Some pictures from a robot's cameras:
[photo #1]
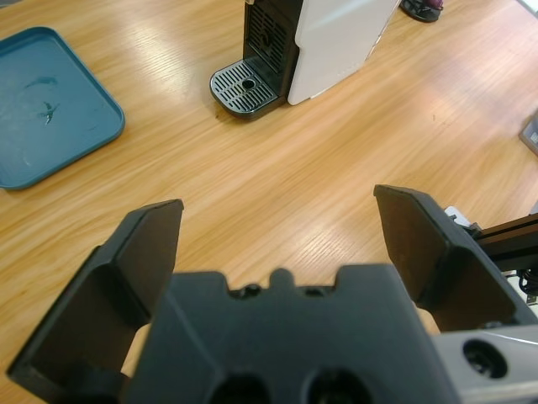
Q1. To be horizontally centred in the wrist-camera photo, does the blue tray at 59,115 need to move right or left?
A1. right

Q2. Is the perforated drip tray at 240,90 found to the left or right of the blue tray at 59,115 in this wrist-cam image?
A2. right

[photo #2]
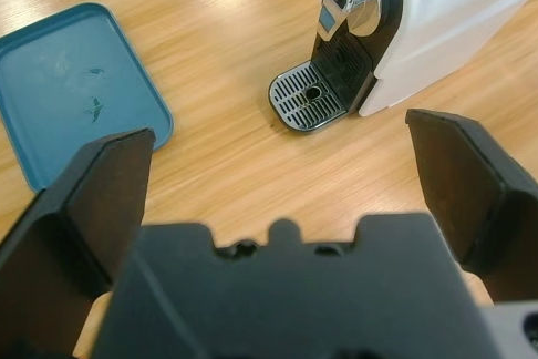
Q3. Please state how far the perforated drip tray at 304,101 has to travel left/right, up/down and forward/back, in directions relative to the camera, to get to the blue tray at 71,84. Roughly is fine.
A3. 29 cm to the left, 2 cm up, 1 cm forward

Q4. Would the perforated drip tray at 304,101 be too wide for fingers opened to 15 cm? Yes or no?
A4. no

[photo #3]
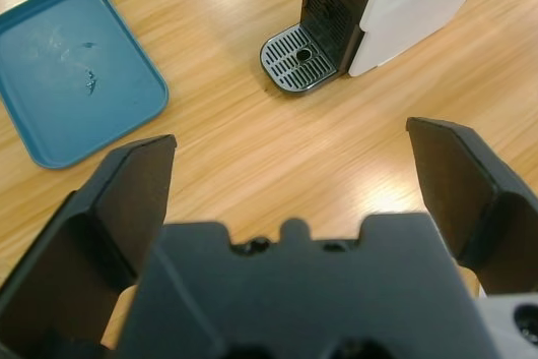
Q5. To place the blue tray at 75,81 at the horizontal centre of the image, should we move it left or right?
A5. right

